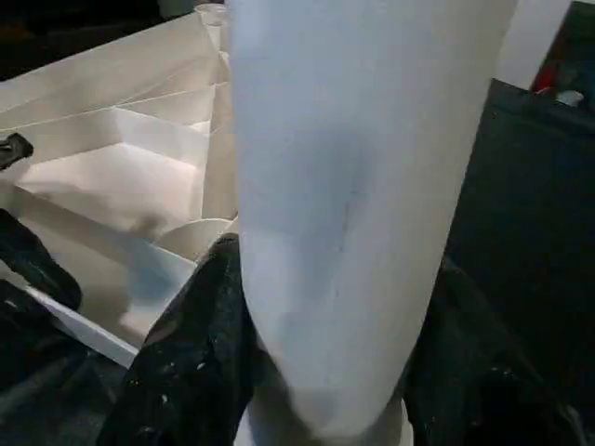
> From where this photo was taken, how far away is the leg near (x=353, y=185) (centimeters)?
5.0 centimeters
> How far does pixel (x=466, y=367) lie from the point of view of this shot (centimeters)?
5.8 centimeters
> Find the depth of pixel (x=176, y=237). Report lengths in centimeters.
22.5 centimeters
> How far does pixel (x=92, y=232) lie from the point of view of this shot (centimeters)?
24.1 centimeters
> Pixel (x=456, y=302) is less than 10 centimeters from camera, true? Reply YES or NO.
YES
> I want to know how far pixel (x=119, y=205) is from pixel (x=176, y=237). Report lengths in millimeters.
83 millimeters
